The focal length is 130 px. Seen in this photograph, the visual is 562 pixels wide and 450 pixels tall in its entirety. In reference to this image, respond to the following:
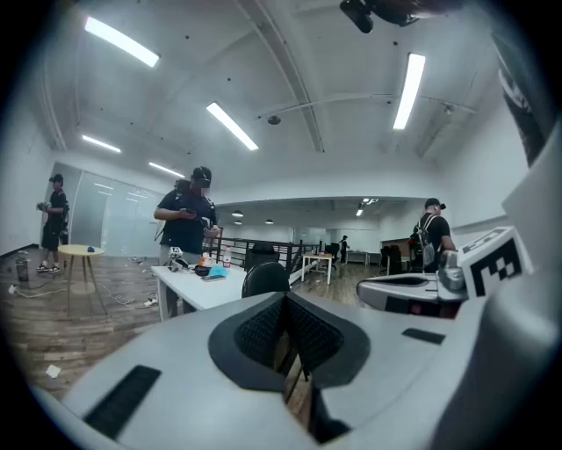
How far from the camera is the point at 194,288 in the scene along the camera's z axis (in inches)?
24.57

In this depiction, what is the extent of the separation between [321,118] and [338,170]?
4.125 feet

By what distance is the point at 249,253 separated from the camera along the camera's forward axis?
6.614 feet

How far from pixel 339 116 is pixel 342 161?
1075 mm

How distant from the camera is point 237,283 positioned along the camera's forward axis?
844 mm

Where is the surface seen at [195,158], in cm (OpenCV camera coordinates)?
(-328.5, -254.3, 412.7)

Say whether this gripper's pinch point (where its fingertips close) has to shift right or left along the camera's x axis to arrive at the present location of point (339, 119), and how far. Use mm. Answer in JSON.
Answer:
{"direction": "right", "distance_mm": 1148}

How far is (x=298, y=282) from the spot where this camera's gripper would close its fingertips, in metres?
3.58

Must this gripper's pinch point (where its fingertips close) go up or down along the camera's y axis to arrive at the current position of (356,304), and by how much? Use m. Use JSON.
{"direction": "down", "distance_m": 1.373}

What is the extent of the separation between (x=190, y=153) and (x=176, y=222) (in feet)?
14.49

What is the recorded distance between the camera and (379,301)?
13.1 centimetres

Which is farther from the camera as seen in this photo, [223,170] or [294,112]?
[223,170]

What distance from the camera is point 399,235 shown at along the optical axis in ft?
13.57

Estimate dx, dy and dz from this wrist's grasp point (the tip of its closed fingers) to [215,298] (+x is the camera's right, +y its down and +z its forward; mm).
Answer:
(-348, 310, 469)

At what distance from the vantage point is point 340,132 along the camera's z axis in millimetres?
2495

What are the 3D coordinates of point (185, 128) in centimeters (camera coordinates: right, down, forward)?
(-268.3, -269.5, 267.2)

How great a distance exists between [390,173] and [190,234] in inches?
148.96

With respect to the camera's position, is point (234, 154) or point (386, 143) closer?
point (386, 143)

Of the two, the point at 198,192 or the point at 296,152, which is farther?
the point at 296,152

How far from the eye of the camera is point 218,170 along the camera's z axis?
4687 millimetres

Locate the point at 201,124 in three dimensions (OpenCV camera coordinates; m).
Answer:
(-2.110, -2.645, 2.610)

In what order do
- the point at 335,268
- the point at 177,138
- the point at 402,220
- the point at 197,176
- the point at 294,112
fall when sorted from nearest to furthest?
the point at 197,176 → the point at 294,112 → the point at 177,138 → the point at 402,220 → the point at 335,268

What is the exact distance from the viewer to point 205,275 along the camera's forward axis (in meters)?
0.86

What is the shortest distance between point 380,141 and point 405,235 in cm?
339.8

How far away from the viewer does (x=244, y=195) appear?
4030 mm

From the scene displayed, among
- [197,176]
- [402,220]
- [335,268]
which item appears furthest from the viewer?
[335,268]

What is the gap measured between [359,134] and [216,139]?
3781mm
